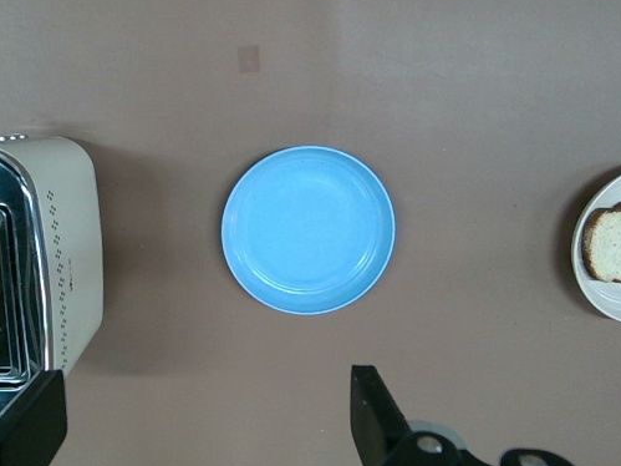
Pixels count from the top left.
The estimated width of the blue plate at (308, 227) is 8 inches.
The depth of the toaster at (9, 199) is 15 inches.
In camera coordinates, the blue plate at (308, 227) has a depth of 22 inches.
